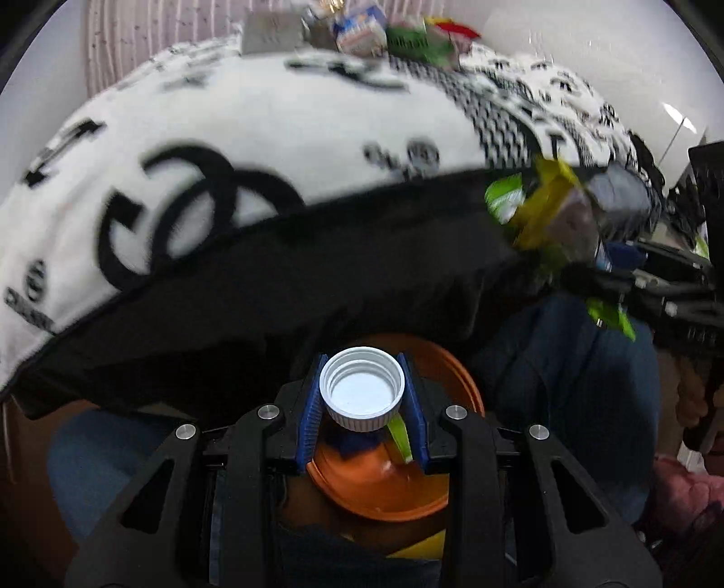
1. Report the depth value at the point at (x=244, y=307). Give it in inches. Answer in JSON.
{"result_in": 8.1}
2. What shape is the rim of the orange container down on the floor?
Round
3. What's the 3D distance the point at (x=280, y=67) to the white plastic bottle cap @ (x=363, y=388)? Give it in inches. Answer in JSON.
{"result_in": 9.5}
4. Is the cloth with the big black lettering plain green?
No, it's white and black
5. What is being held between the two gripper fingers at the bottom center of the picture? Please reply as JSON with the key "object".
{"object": "white plastic bottle cap"}
6. From this vantage point, how far off is the point at (x=177, y=139)? Give it in inches. Answer in JSON.
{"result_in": 4.4}
